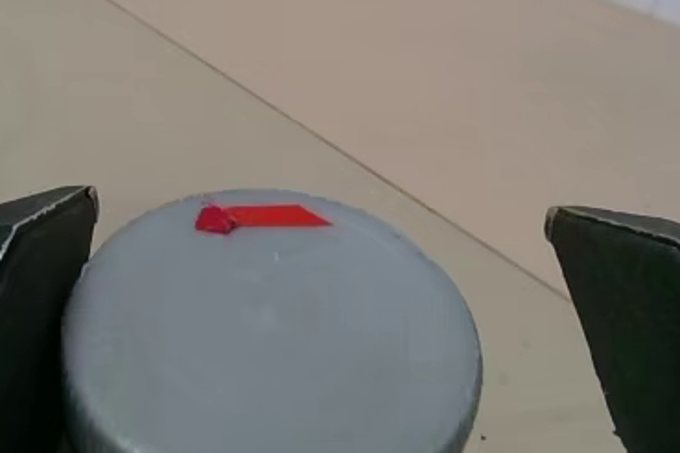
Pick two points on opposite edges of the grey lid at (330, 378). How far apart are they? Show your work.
Physical span ≈ 4.3 cm
Opposite edges: (63, 334), (477, 403)
Apparent span = sqrt((477 - 63)^2 + (403 - 334)^2) = 420 px
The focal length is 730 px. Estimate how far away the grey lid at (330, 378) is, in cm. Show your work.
Depth = focal length * physical span / apparent span = 730 * 4.3 / 420 = 7.5 cm
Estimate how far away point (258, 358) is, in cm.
7.2
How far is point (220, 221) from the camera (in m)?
0.088
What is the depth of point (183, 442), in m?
0.064
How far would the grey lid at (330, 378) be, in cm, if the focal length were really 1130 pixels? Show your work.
Depth = focal length * physical span / apparent span = 1130 * 4.3 / 420 = 11.6 cm
